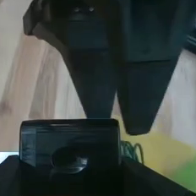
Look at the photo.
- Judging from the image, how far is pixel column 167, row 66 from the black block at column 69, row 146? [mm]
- approximately 60 mm
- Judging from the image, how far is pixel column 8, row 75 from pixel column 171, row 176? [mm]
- approximately 297 mm
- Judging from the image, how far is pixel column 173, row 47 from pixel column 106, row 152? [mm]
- approximately 59 mm
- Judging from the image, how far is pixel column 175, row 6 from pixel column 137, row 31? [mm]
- approximately 20 mm
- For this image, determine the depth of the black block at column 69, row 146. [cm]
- approximately 10.2 cm
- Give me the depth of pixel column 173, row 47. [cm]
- approximately 13.1 cm
